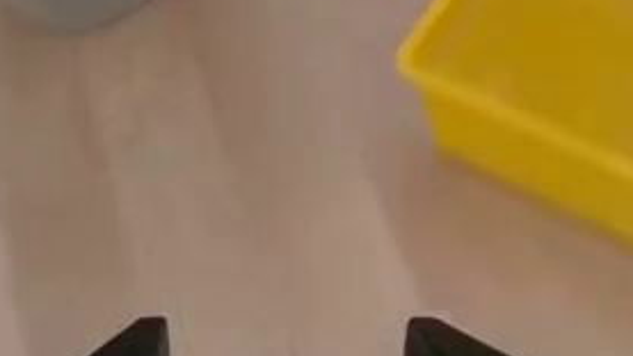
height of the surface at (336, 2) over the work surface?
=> about 0.0 centimetres
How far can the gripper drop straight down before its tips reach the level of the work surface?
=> about 14.7 centimetres
